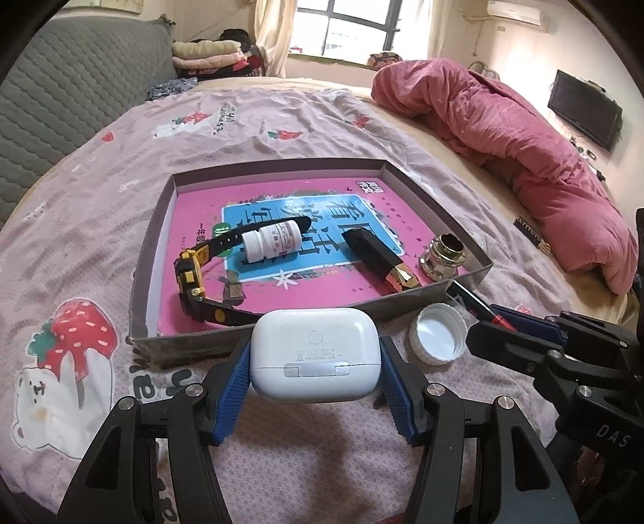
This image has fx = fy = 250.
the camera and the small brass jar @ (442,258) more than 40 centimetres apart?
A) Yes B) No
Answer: B)
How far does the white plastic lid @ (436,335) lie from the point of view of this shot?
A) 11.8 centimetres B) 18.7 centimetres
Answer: B)
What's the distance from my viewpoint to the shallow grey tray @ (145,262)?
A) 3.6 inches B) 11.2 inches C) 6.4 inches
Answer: C)
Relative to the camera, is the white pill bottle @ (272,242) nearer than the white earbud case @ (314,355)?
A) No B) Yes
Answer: A)
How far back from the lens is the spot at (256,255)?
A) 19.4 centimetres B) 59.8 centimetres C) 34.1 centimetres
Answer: A)
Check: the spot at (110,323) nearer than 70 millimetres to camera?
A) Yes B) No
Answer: B)
